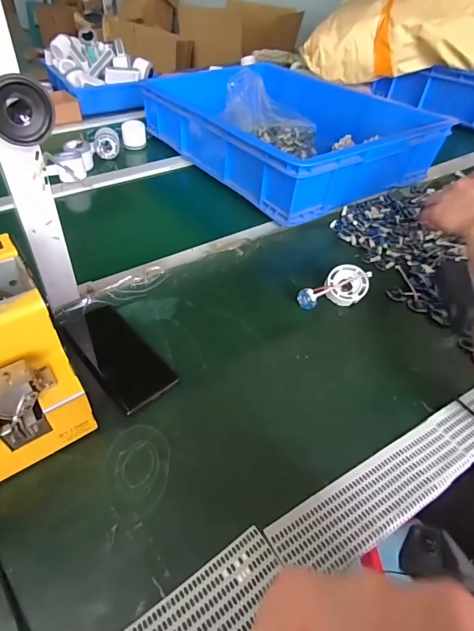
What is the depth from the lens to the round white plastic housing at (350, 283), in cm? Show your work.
Edges: (323, 284), (369, 284)
True span across the line of sight: about 6.6 cm
Apparent span = 369 - 323 = 46 px
Focal length: about 360 px
Depth = focal length * true span / apparent span = 360 * 6.6 / 46 = 51.7 cm
